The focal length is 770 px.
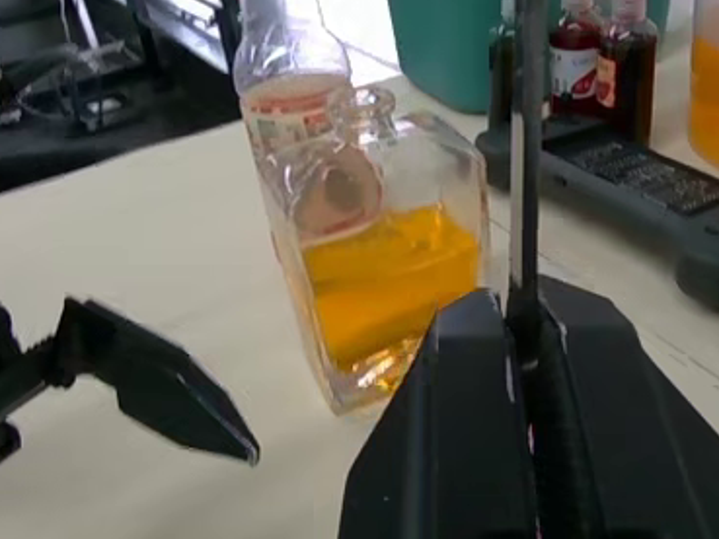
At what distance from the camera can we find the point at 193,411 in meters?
0.228

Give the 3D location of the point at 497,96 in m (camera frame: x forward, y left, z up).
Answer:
(0.517, -0.095, 0.119)

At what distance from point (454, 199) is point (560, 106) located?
0.239 m

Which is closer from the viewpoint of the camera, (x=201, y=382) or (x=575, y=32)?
(x=201, y=382)

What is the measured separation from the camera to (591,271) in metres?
0.426

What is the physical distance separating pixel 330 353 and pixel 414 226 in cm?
7.0

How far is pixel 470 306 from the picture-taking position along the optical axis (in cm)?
8.5

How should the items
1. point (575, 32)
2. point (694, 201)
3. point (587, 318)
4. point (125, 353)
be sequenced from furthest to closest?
point (575, 32) > point (694, 201) > point (125, 353) > point (587, 318)

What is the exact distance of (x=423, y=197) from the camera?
0.318 metres

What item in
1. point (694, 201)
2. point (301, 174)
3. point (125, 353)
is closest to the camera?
point (125, 353)

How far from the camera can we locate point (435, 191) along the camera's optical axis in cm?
31.8

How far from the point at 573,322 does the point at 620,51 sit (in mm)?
455

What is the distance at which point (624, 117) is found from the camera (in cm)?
50.3

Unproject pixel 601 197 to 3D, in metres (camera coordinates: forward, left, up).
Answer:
(0.425, -0.138, 0.041)

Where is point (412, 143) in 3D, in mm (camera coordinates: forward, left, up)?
(312, -21, 52)

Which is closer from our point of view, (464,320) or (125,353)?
(464,320)

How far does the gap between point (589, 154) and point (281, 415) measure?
10.12 inches

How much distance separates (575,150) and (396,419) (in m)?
0.440

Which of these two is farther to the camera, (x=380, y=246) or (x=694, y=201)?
(x=694, y=201)

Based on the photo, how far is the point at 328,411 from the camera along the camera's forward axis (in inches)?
14.37

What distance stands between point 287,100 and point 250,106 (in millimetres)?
24

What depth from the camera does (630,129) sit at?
506mm

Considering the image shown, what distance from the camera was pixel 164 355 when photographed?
9.10 inches
